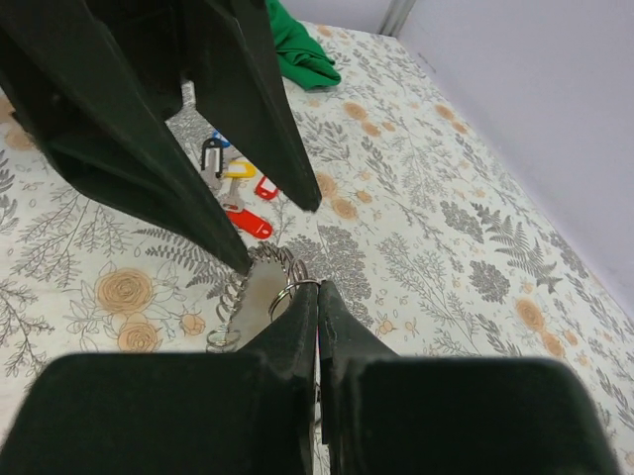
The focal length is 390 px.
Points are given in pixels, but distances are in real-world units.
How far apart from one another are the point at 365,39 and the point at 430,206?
1.375 ft

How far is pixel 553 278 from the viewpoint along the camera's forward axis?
51.0cm

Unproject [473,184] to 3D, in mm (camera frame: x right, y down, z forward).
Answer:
(225, -85, 571)

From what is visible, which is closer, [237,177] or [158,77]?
[158,77]

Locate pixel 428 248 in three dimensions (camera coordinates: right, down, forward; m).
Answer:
(0.125, 0.008, 0.451)

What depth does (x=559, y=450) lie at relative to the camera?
29 mm

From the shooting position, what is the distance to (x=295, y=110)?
513 millimetres

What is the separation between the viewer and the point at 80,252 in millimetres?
298

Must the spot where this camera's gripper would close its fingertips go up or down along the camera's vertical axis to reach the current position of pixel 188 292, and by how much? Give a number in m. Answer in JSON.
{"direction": "down", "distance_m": 0.022}

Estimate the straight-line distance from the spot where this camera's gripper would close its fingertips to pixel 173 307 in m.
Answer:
0.191

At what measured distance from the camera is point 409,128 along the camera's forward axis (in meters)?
0.599

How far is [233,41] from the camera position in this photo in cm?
13.0

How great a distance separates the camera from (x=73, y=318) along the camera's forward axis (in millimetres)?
269

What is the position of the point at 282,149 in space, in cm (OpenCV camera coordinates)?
(-1.4, -3.5, 14.8)

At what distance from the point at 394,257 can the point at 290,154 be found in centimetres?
29.3

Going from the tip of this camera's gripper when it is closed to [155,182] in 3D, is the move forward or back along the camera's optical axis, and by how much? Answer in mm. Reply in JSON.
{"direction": "back", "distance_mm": 20}

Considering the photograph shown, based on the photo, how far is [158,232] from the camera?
1.093ft

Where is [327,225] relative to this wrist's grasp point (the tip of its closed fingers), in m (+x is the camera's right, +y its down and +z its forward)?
(0.008, -0.036, 0.263)

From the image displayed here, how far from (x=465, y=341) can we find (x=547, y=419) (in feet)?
1.280

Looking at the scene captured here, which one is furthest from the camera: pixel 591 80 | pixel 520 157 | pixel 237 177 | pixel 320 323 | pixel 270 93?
pixel 520 157

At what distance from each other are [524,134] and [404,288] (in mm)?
407

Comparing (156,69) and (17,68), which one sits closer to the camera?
(17,68)

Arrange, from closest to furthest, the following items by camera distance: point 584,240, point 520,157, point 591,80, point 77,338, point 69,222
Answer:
point 77,338 → point 69,222 → point 591,80 → point 584,240 → point 520,157

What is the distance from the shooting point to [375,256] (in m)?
0.412

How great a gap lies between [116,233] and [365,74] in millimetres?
493

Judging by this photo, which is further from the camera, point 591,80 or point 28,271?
point 591,80

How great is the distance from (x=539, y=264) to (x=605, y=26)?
33.4 cm
